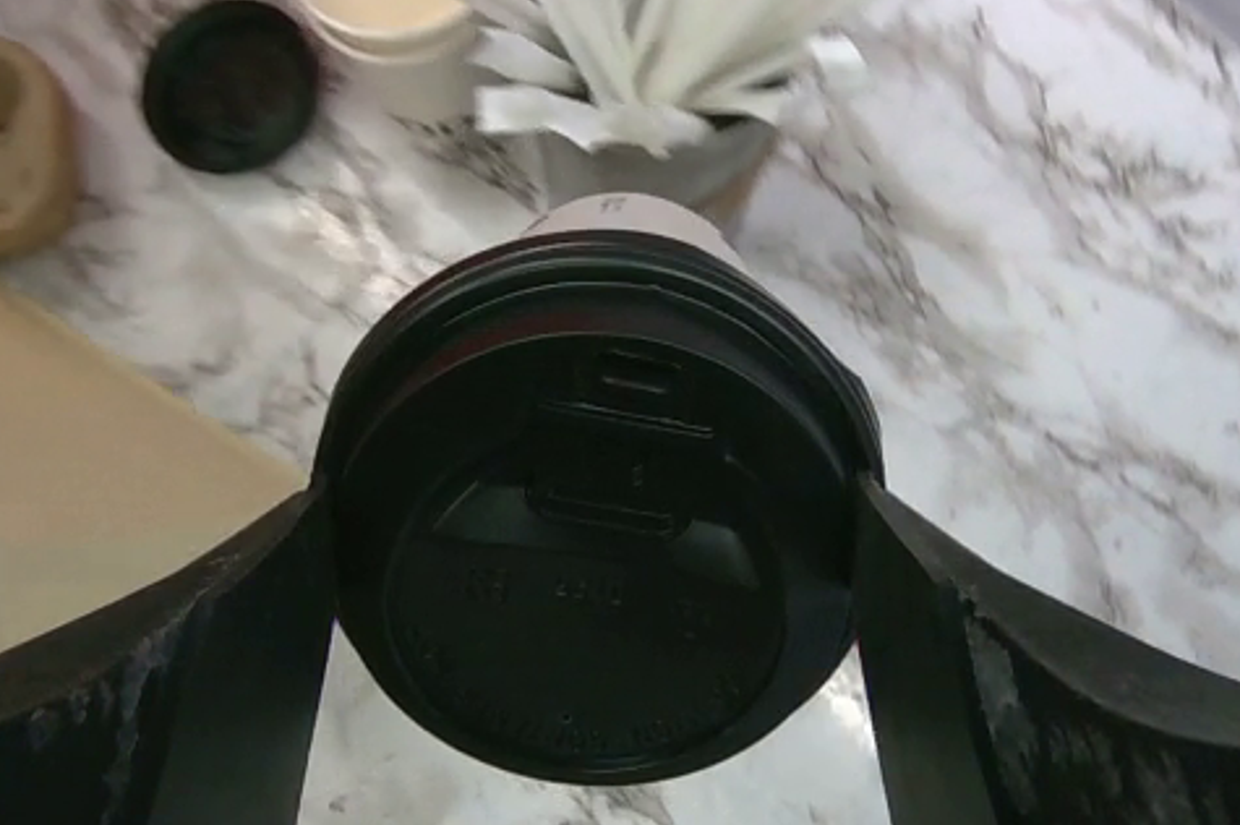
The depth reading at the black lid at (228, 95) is 53 cm.
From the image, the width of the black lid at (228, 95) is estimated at 9 cm.
